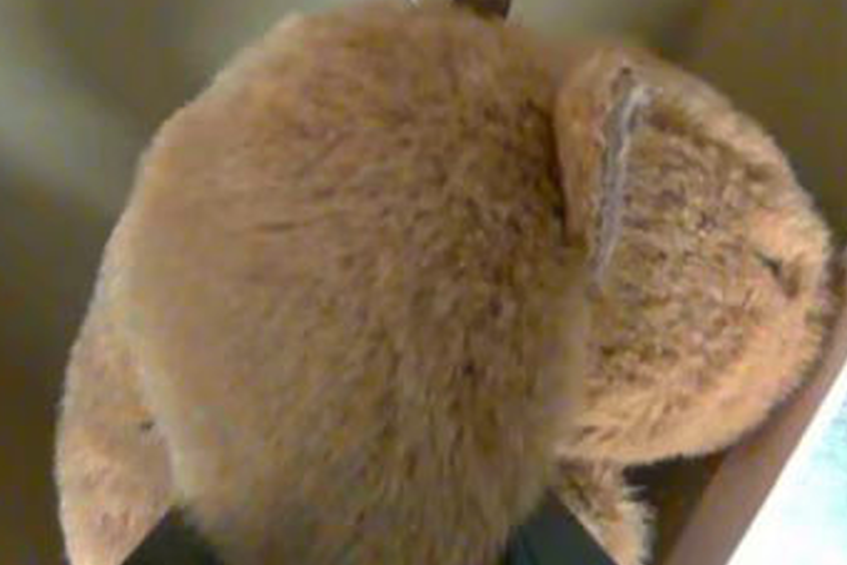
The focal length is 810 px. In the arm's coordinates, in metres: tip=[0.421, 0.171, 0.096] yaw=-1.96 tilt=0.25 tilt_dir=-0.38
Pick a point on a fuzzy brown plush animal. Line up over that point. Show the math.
Fuzzy brown plush animal: pixel (464, 289)
Going straight down, the gripper lands at: (378, 242)
Error right in the image ~ 0.008 m
Error up in the image ~ 0.027 m, ignoring height (the point only appears below the landing spot because of the viewpoint)
Image right, in the arm's axes = (cos(yaw), sin(yaw)) = (cos(-1.96), sin(-1.96)) = (-0.379, -0.925)
Image up, in the arm's axes = (-sin(yaw), cos(yaw)) = (0.925, -0.379)
Move = error right * image right + error up * image up = 0.008 * (-0.379, -0.925) + 0.027 * (0.925, -0.379) = (0.022, -0.018) m
Goal = tip + move = (0.421, 0.171) + (0.022, -0.018) = (0.443, 0.153) m
Distance to move = sqrt(0.022**2 + (-0.018)**2) = 0.028 m
Already lined up (within 0.02 m)? 0.028 >= 0.02, so no
